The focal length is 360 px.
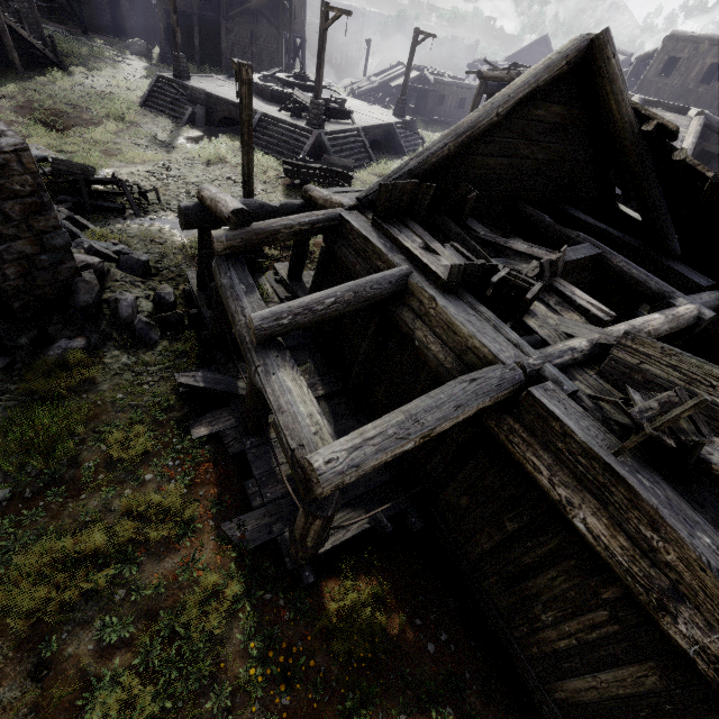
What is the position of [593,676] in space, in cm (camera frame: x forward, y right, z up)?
(385, 251, -340)

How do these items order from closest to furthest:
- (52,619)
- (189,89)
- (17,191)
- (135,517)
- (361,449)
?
1. (361,449)
2. (52,619)
3. (135,517)
4. (17,191)
5. (189,89)

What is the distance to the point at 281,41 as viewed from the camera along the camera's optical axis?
33.2m

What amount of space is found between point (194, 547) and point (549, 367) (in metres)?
5.18

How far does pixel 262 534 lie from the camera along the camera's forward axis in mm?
5297

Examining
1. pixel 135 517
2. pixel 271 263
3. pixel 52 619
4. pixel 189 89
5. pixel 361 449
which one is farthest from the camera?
pixel 189 89

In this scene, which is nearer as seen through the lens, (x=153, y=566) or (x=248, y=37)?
(x=153, y=566)

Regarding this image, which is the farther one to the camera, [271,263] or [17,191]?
[271,263]

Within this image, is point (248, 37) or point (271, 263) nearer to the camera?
point (271, 263)

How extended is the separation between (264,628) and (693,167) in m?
10.5

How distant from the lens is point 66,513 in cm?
486

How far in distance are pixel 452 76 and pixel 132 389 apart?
42418mm

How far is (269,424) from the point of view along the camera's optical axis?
6.61 m

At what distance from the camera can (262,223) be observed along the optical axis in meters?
6.14

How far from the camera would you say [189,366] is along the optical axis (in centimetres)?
773

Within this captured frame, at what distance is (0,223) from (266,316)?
5.14 m

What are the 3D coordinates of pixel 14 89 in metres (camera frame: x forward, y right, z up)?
(19.27, -18.51, 14.48)

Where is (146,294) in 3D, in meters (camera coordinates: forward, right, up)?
(8.69, -5.14, 1.56)

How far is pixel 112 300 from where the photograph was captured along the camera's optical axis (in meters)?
7.86

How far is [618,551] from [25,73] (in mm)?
35239

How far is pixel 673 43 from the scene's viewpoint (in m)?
20.9

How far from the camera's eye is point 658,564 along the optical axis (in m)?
3.12

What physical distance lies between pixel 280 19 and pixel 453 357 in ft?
135
